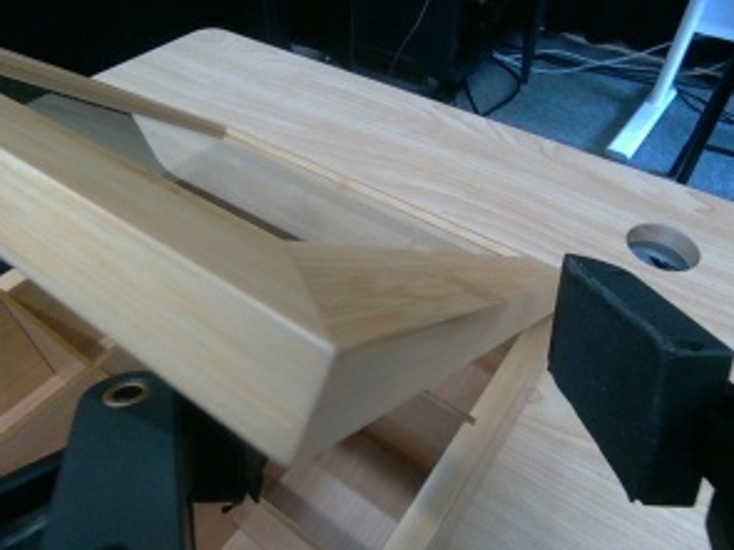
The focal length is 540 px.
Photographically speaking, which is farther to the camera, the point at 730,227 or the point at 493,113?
the point at 493,113

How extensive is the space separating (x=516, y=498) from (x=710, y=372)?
21.3 cm

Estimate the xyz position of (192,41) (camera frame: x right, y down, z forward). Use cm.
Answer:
(-19.7, -26.5, 60.9)

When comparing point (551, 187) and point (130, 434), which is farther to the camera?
point (551, 187)

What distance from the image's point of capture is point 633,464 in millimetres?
77

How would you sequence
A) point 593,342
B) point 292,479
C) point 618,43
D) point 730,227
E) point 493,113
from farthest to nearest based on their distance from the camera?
1. point 618,43
2. point 493,113
3. point 730,227
4. point 292,479
5. point 593,342

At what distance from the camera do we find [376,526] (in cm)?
24.4

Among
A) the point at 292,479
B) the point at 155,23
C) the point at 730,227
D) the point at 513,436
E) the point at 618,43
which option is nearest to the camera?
the point at 292,479

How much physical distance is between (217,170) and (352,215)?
0.306 feet

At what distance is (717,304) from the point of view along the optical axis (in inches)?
13.51

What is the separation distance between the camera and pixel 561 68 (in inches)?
72.88

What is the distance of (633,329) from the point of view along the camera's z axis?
76mm

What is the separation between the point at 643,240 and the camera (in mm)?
405

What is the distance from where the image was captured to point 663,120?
160.5cm

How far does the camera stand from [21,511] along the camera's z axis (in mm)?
65

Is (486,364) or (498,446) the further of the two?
(486,364)

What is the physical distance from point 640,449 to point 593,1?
2.162m

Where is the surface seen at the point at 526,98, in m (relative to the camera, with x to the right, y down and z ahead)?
(0.508, -0.564, 1.714)

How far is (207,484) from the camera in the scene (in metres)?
0.074

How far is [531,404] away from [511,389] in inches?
3.45

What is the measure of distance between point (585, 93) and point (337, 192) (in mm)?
1701

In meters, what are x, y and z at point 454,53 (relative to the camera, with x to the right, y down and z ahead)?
(0.260, -0.661, 1.602)

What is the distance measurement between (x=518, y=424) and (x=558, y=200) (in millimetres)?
202
